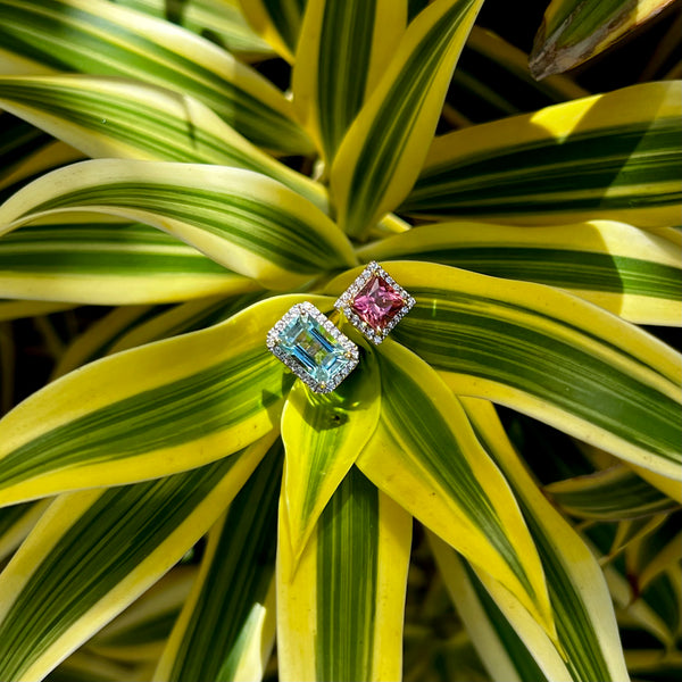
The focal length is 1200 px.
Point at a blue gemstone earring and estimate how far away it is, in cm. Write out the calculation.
Position in the image: (313, 348)
Edge pixels: (281, 318), (344, 377)
Size in pixels = √((344 − 281)² + (377 − 318)²) = 86 px
Real size ≈ 1.4 cm
Distance from the camera = focal length × real size / size in pixels = 1200 × 1.4 / 86 = 19.5 cm
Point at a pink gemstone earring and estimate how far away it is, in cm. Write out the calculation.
Position in the image: (374, 302)
Edge pixels: (374, 260), (375, 344)
Size in pixels = √((375 − 374)² + (344 − 260)²) = 84 px
Real size ≈ 1.4 cm
Distance from the camera = focal length × real size / size in pixels = 1200 × 1.4 / 84 = 20.0 cm
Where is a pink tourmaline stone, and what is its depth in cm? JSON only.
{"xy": [377, 304], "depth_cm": 20.0}
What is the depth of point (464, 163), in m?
0.239
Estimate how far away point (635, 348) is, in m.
0.195
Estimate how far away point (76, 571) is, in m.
0.210
